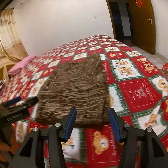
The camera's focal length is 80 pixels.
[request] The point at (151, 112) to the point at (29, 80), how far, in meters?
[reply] About 0.627 m.
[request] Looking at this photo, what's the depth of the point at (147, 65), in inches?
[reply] Maybe 8.5 in.
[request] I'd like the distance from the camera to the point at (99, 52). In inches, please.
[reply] It's 16.5 in away.
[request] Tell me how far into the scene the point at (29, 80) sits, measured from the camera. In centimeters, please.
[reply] Roughly 45.8 cm.
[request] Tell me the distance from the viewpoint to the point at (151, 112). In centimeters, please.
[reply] Depth: 10.9 cm.
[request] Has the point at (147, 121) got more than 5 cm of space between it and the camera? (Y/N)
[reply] Y
